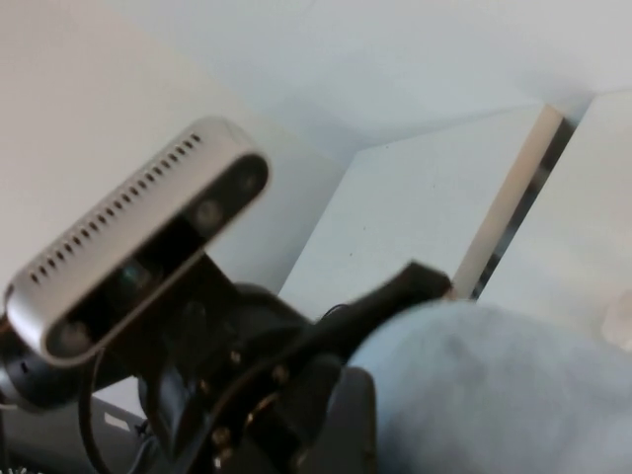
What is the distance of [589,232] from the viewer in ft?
1.883

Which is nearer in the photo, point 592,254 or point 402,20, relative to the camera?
point 592,254

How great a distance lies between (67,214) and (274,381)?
1.254 metres

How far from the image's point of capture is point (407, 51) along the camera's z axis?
0.802 meters

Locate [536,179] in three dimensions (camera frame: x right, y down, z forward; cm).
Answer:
(28.1, -9.0, 76.2)

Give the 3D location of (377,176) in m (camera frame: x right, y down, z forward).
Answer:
(0.121, -0.140, 1.132)

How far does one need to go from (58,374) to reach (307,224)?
120.9cm

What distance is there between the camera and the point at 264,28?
3.167ft

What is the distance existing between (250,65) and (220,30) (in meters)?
0.100

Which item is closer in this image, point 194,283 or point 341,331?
point 341,331

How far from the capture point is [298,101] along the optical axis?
3.890 feet

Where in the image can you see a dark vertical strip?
(530, 195)

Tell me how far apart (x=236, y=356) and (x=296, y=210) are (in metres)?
1.290

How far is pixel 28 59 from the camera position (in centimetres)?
122.3

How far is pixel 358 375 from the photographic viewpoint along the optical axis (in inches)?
4.29

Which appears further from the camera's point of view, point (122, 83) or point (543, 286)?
point (122, 83)

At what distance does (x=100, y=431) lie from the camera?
0.928 meters

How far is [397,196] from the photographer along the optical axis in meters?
1.009
